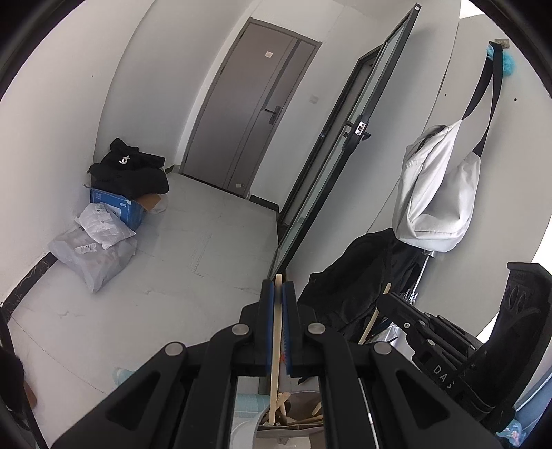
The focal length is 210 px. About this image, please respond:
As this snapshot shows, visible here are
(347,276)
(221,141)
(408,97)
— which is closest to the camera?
(347,276)

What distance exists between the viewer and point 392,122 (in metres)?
0.700

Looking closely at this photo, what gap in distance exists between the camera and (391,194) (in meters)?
0.625

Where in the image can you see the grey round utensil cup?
(276, 420)

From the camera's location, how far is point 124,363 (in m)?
0.506

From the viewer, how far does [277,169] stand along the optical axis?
225.1 cm

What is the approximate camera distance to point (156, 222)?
1282 mm

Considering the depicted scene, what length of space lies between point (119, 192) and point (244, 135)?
5.192ft

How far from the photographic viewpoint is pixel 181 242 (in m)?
1.256

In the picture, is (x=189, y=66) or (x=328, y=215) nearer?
(x=328, y=215)

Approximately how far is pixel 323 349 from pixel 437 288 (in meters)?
0.453

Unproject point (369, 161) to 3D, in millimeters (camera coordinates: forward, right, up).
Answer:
(802, 397, 317)

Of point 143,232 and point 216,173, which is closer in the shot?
point 143,232

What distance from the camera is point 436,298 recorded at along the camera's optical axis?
1.153 ft

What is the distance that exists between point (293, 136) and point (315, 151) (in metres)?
0.351

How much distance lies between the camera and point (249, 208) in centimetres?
220.9

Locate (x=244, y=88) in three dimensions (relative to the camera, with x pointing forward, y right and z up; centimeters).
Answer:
(180.3, -32.3, 152.7)

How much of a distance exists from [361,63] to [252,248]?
201.6 cm
